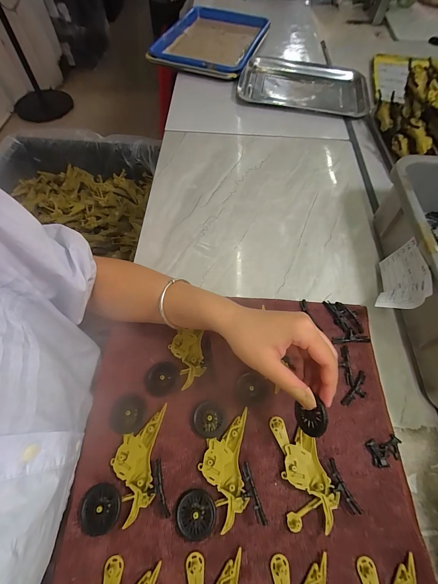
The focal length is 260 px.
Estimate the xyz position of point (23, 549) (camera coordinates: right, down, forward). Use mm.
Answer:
(-121, 159, 161)

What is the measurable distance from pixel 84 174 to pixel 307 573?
0.89 m

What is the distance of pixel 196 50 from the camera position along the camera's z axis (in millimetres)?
776

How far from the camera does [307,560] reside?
0.789 feet

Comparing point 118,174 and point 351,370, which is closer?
point 351,370

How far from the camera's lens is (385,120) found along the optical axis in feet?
1.68

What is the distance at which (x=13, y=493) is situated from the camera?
0.17 m

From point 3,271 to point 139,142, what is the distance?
0.62 meters

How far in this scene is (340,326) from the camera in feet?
1.15

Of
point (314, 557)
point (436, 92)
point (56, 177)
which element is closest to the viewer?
point (314, 557)

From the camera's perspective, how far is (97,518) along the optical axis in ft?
0.82

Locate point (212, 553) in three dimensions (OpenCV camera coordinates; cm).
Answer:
(-0.6, 24.1, 24.2)

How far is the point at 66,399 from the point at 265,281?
279 millimetres

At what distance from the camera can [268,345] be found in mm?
236

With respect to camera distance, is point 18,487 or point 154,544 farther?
point 154,544

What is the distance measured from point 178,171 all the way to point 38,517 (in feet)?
1.66

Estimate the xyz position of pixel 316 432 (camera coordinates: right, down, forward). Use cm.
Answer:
(8.9, 12.7, 23.9)

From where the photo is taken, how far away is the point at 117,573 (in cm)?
23.2

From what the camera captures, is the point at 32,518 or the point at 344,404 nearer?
the point at 32,518

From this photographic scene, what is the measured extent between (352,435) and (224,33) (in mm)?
994

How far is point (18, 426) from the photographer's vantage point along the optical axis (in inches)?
7.23

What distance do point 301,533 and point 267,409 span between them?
111 millimetres

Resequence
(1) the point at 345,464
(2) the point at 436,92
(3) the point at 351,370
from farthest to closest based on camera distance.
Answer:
(2) the point at 436,92, (3) the point at 351,370, (1) the point at 345,464
